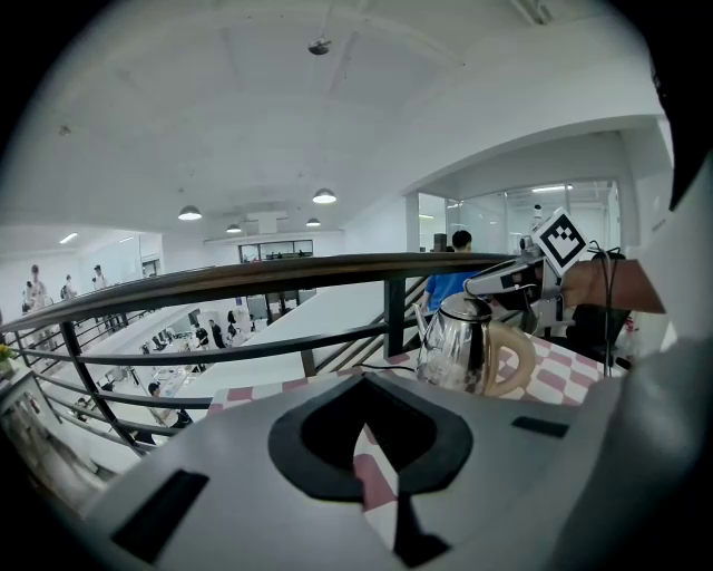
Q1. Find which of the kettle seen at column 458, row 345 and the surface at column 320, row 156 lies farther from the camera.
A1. surface at column 320, row 156

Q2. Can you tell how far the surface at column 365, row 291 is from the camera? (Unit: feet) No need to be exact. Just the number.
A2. 7

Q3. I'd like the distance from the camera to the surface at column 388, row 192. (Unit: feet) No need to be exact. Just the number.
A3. 10

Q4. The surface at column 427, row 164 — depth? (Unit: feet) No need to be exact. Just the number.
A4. 7

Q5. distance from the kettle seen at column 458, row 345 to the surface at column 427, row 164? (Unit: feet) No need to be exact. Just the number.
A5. 9

